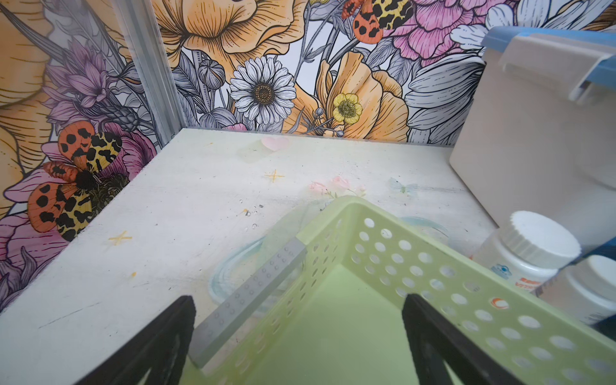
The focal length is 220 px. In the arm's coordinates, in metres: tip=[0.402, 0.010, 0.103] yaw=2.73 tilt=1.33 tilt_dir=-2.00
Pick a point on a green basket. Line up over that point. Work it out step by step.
Green basket: at (330, 336)
Going straight down, the gripper lands at: (295, 366)
Error right in the picture ≈ 0.029 m
Error up in the picture ≈ 0.019 m
Picture right, in the arm's axes = (cos(yaw), sin(yaw)) = (cos(2.73), sin(2.73)) = (-0.916, 0.400)
Picture up, in the arm's axes = (-sin(yaw), cos(yaw)) = (-0.400, -0.916)
Move = error right × picture right + error up × picture up = 0.029 × (-0.916, 0.400) + 0.019 × (-0.400, -0.916) = (-0.034, -0.006) m
Goal = tip + move = (0.402, 0.010) + (-0.034, -0.006) = (0.368, 0.004) m
Distance to move = √((-0.034)² + (-0.006)²) = 0.035 m
Lined up to begin with (within 0.02 m)? 0.035 ≥ 0.02, so no
